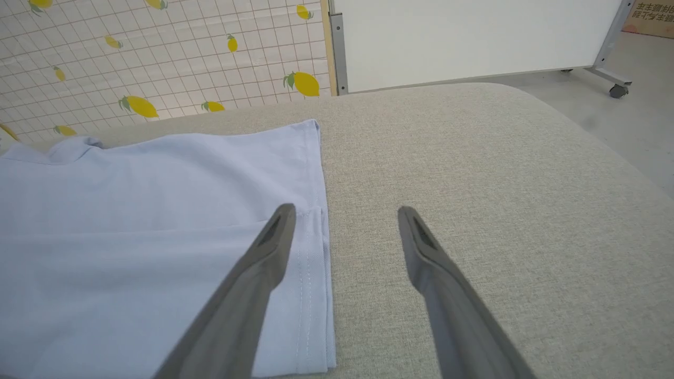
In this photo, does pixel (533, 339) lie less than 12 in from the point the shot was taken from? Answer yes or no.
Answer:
Yes.
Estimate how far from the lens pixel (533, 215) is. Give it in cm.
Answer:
Around 21.8 cm.
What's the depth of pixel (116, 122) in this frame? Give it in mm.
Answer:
Around 927 mm.
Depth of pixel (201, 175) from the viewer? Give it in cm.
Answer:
The depth is 28.5 cm.
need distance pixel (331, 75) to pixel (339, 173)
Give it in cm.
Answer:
~71.5 cm
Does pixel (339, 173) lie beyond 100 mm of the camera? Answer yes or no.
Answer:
Yes.
